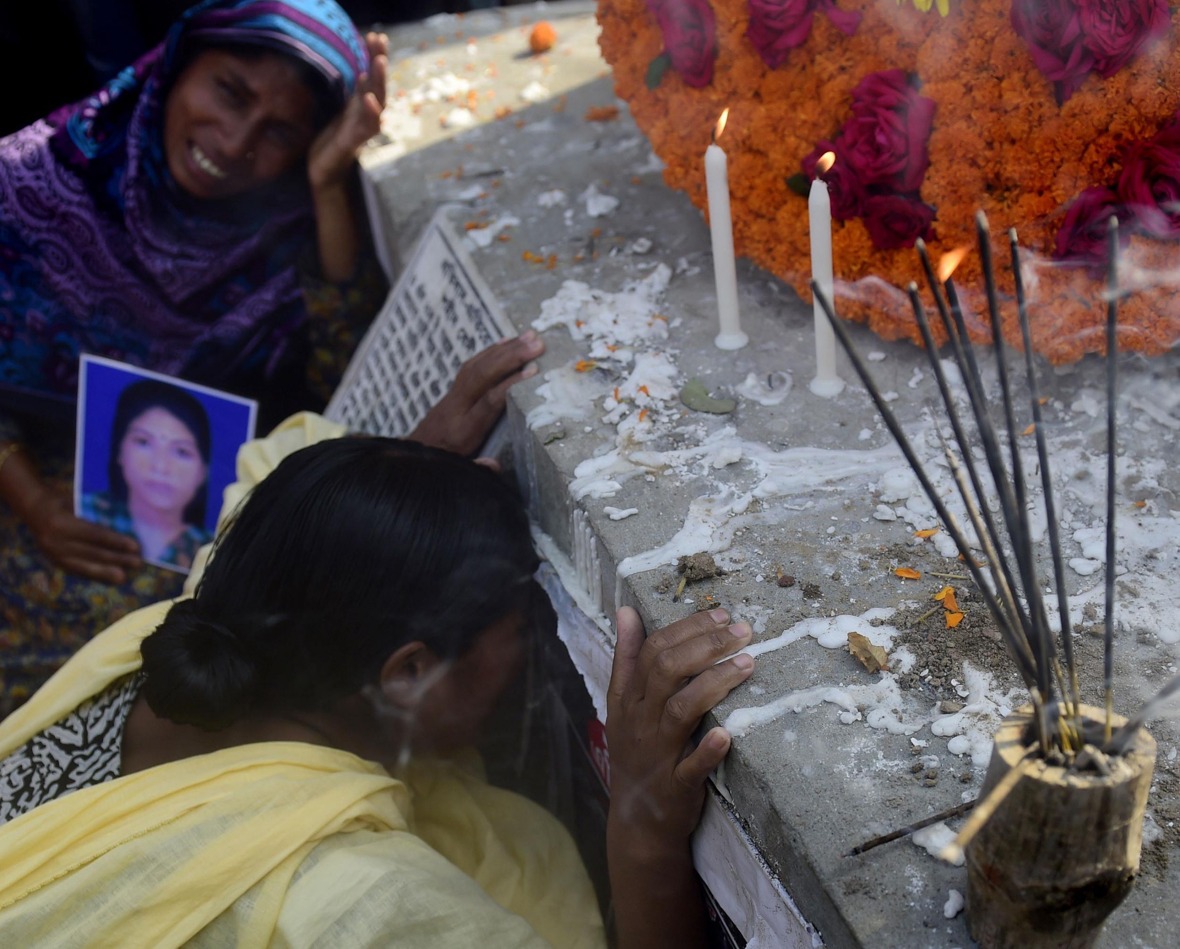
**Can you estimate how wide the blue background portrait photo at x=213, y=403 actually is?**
Approximately 13 cm

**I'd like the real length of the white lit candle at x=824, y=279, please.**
Approximately 14 cm

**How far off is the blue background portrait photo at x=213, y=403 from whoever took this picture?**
Approximately 127 cm

